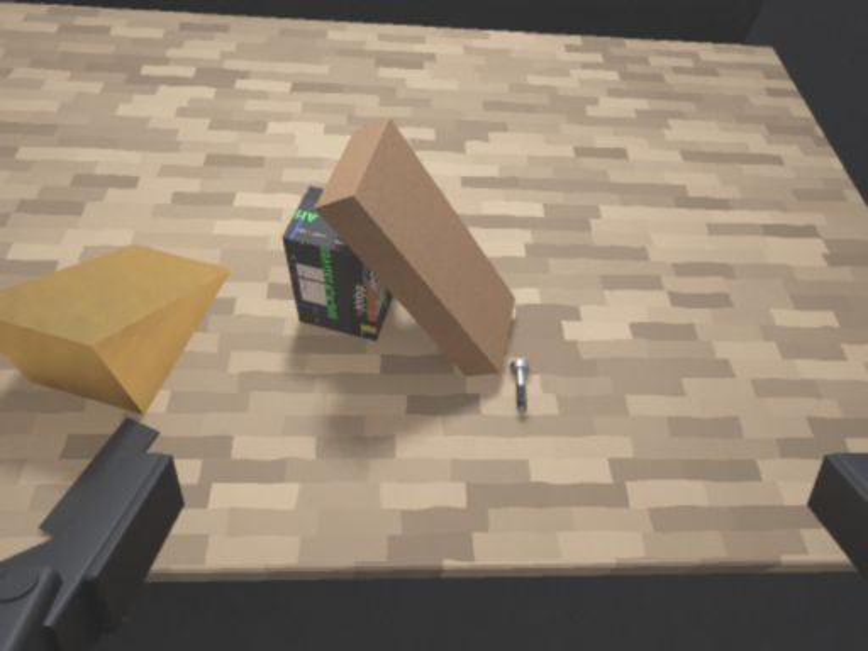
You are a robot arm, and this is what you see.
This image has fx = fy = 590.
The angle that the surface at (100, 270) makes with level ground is 34 deg.
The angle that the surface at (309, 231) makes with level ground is 0 deg.
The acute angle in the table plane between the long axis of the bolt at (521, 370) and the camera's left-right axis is 88 deg.
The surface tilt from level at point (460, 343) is 90 deg.
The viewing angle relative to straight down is 34 deg.
